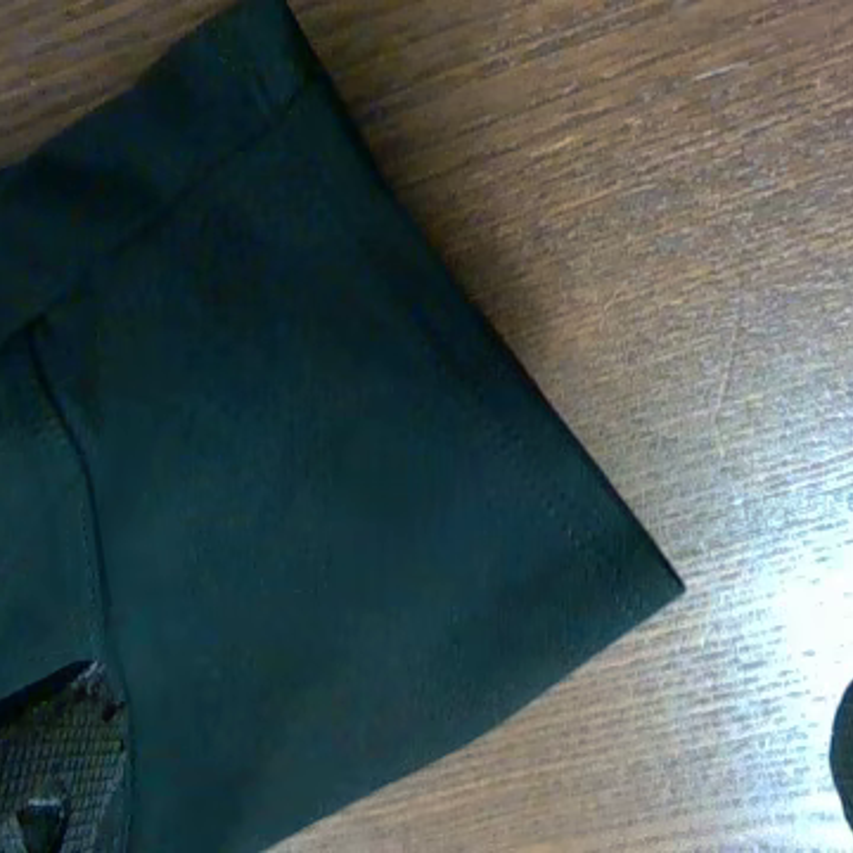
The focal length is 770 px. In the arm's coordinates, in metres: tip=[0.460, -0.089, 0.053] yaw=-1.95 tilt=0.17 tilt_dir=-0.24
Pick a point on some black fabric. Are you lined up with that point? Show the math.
Black fabric: pixel (143, 430)
Spot straight below the gripper: (484, 522)
Offset right in the picture ~ -0.067 m
Offset up in the picture ~ 0.019 m
Picture right, in the arm's axes = (cos(yaw), sin(yaw)) = (cos(-1.95), sin(-1.95)) = (-0.370, -0.929)
Picture up, in the arm's axes = (-sin(yaw), cos(yaw)) = (0.929, -0.370)
Move = offset right * picture right + offset up * picture up = -0.067 * (-0.370, -0.929) + 0.019 * (0.929, -0.370) = (0.042, 0.055) m
Target = tip + move = (0.460, -0.089) + (0.042, 0.055) = (0.502, -0.034) m
Distance to move = sqrt(0.042**2 + 0.055**2) = 0.069 m
Lined up (within 0.02 m)? 0.069 >= 0.02, so no
